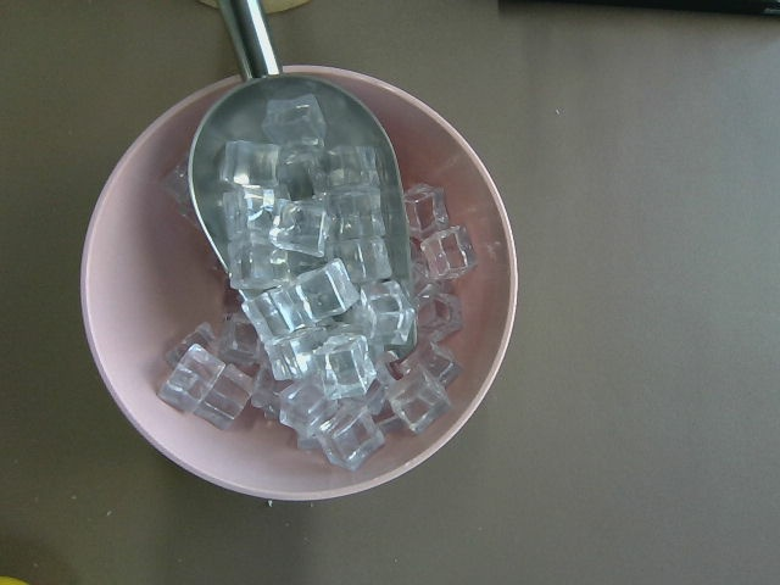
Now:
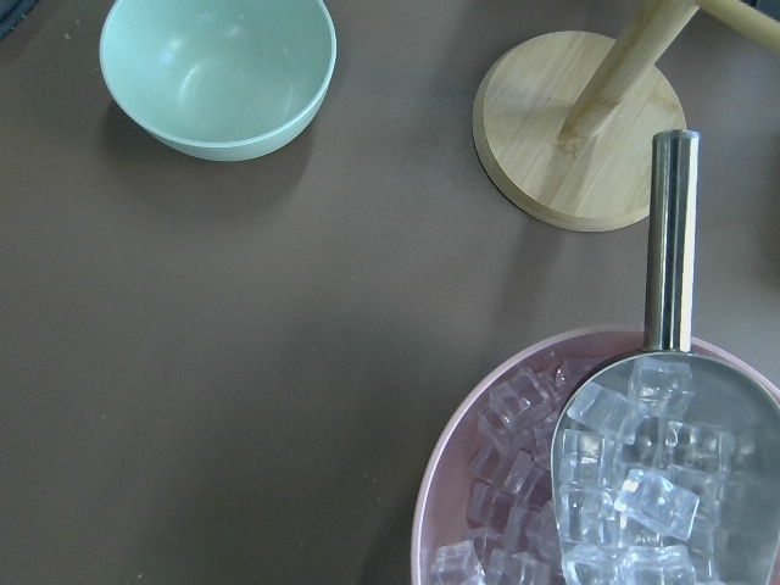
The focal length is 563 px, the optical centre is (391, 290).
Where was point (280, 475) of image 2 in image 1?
[60, 328]
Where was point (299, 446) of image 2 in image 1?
[68, 298]
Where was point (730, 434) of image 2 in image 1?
[362, 148]
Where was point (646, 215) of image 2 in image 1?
out of view
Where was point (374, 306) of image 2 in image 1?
[98, 151]
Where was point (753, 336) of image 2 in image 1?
[475, 61]
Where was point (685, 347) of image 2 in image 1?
[273, 71]
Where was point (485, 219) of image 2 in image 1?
[182, 31]
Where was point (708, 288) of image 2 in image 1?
[421, 26]
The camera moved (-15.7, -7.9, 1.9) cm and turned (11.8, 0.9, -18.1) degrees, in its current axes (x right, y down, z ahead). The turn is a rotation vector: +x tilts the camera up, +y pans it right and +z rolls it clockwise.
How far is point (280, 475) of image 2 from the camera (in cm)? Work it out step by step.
Same point in image 1: (60, 328)
Lens distortion: small
With the camera's turn undone = (60, 328) rotated by (-11.8, -0.9, 18.1) degrees = (29, 336)
Parallax in x = 29 - 280 = -251 px
Pixels from centre = 29 - 391 = -362 px
Depth = (focal length * move right - pixels from centre * move ahead) / parallax = (563 * (-15.7) - (-362) * 1.9) / (-251) = (-8839.1 - (-687.8)) / (-251) = -8151.3 / (-251) = 32.5 cm
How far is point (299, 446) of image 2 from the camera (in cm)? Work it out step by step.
Same point in image 1: (68, 298)
Lens distortion: small
With the camera's turn undone = (68, 298) rotated by (-11.8, -0.9, 18.1) degrees = (50, 309)
Parallax in x = 50 - 299 = -249 px
Pixels from centre = 50 - 391 = -341 px
Depth = (focal length * move right - pixels from centre * move ahead) / parallax = (563 * (-15.7) - (-341) * 1.9) / (-249) = (-8839.1 - (-647.9)) / (-249) = -8191.2 / (-249) = 32.9 cm
